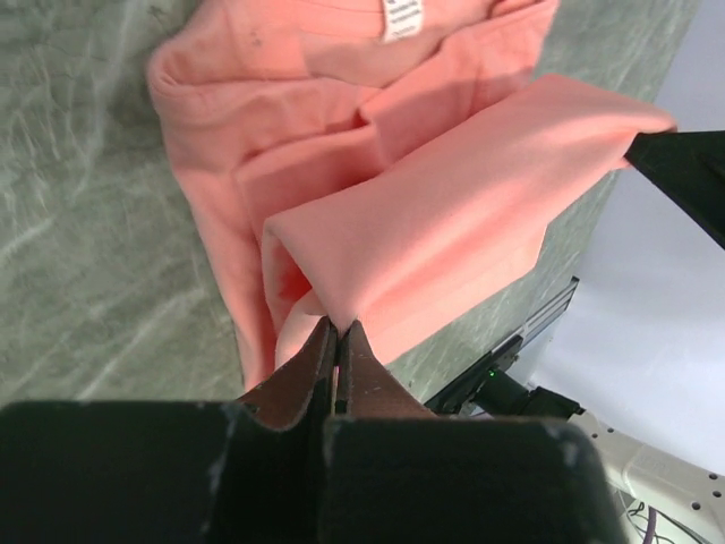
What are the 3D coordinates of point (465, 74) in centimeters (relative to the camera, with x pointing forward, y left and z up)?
(26.1, -6.2, 11.9)

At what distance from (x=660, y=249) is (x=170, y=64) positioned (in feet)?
2.408

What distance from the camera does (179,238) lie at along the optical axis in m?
0.200

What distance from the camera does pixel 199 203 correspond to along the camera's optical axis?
185 millimetres

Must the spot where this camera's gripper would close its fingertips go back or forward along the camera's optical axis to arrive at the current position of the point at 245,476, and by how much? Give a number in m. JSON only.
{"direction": "back", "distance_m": 0.107}

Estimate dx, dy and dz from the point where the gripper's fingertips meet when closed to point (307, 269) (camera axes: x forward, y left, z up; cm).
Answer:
(0.3, 1.2, 2.0)

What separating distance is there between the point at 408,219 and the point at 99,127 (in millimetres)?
117

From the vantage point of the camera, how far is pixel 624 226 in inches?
27.13

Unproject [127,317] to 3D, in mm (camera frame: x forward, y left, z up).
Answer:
(202, 107, -20)

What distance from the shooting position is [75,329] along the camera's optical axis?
0.187 meters

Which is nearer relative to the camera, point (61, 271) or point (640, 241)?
point (61, 271)

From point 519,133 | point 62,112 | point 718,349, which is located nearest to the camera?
point 62,112

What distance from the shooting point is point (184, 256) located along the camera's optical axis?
207mm

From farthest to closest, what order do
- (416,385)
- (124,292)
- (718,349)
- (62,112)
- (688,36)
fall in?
(718,349), (688,36), (416,385), (124,292), (62,112)

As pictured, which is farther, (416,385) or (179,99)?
(416,385)

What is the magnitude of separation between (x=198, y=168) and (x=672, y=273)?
28.76 inches

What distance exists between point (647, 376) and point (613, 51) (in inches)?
22.93

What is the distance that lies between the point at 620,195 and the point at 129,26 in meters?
0.710

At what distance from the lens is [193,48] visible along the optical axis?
0.495 feet

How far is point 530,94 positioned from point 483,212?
0.336 feet

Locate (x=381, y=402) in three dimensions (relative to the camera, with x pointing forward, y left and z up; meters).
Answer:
(0.079, -0.004, -0.023)

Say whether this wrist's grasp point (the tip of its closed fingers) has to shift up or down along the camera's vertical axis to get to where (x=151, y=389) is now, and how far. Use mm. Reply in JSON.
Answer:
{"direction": "down", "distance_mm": 43}

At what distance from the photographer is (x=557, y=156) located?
218mm

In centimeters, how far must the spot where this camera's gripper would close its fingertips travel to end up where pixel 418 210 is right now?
6.1

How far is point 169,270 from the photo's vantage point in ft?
0.670

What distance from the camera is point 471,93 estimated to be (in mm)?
271

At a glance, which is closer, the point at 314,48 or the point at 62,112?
the point at 62,112
